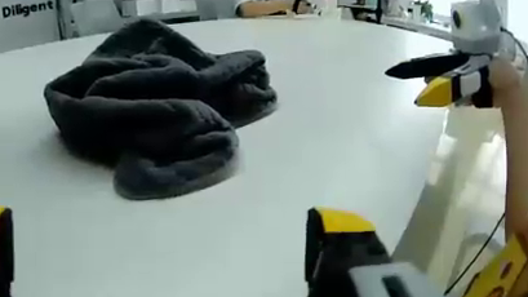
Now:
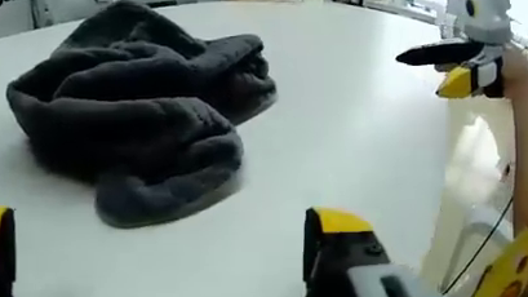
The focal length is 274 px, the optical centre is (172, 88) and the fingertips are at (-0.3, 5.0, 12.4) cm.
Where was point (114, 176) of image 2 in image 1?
[131, 157]
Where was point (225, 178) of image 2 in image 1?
[220, 165]
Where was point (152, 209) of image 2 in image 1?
[160, 185]
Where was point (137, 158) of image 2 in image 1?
[150, 145]
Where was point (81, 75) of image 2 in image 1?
[108, 79]
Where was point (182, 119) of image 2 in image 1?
[187, 116]
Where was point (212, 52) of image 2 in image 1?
[219, 64]
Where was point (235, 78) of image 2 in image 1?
[238, 87]
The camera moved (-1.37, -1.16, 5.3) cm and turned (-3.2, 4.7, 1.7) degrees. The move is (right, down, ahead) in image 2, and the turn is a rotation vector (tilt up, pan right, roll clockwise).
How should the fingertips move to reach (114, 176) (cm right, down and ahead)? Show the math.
Same point in image 1: (131, 157)
Lens distortion: small
With the camera's turn undone = (131, 157) rotated by (3.2, -4.7, -1.7) degrees = (110, 143)
Parallax in y = 143 − 176 = -33 px
Pixels from centre = 143 − 88 = 55 px
Depth = (focal length × move down − pixels from centre × move ahead) ÷ parallax = (274 × (-1.16) − 55 × 5.3) ÷ (-33) = (-317.84 − 291.5) ÷ (-33) = -609.34 ÷ (-33) = 18.5 cm
Right of the camera ≈ -4.2 cm
Down from the camera ≈ 6.2 cm
Offset = (right, down, depth) − fingertips = (-4.2, 6.2, 18.5) − (-0.3, 5.0, 12.4) = (-3.9, 1.2, 6.1) cm
Between the fingers? no
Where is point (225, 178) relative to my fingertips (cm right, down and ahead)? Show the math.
Same point in image 1: (220, 165)
Lens distortion: small
With the camera's turn undone = (220, 165) rotated by (3.2, -4.7, -1.7) degrees = (199, 147)
Parallax in y = 147 − 178 = -31 px
Pixels from centre = 147 − 88 = 59 px
Depth = (focal length × move down − pixels from centre × move ahead) ÷ parallax = (274 × (-1.16) − 59 × 5.3) ÷ (-31) = (-317.84 − 312.7) ÷ (-31) = -630.54 ÷ (-31) = 20.3 cm
Right of the camera ≈ 4.1 cm
Down from the camera ≈ 7.1 cm
Offset = (right, down, depth) − fingertips = (4.1, 7.1, 20.3) − (-0.3, 5.0, 12.4) = (4.4, 2.1, 7.9) cm
Between the fingers? no
